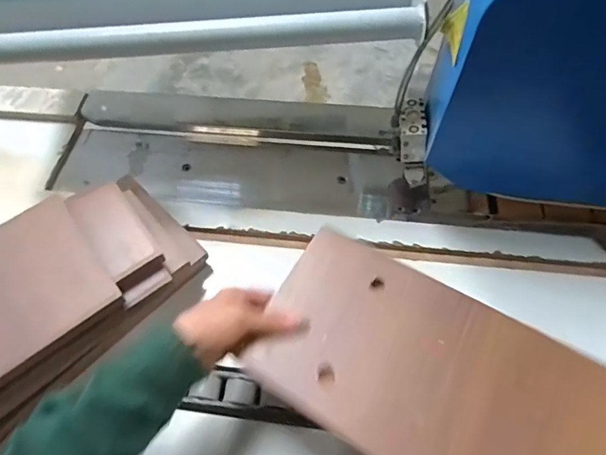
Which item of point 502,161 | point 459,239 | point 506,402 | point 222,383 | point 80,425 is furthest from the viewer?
point 502,161

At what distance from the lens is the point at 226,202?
27.24 inches

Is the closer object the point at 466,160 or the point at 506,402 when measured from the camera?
the point at 506,402

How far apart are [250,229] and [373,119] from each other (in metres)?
0.259

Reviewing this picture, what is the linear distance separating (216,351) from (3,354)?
0.183 m

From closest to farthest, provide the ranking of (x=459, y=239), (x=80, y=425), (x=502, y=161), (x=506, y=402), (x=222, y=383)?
(x=80, y=425) → (x=506, y=402) → (x=222, y=383) → (x=459, y=239) → (x=502, y=161)

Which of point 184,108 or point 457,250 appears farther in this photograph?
point 184,108

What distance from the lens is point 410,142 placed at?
577mm

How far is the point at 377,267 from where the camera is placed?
1.502ft

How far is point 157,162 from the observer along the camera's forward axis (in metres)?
0.714

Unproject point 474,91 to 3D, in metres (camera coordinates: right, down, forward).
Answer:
(0.299, -0.241, 0.802)

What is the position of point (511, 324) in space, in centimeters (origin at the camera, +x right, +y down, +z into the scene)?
(18.2, 8.4, 42.2)

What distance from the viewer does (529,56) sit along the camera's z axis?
0.750m

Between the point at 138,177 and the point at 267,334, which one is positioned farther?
the point at 138,177

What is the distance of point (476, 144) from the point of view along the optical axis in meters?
0.832

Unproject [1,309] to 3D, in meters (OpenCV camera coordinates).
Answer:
(-0.274, 0.074, 0.400)

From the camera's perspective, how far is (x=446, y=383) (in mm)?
404

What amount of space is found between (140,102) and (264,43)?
0.337 m

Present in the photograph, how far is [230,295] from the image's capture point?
424mm

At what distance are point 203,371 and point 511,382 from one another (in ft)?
0.854

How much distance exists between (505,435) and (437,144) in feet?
1.902

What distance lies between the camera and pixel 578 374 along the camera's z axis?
1.304ft

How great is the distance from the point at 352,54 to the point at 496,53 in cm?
151.6
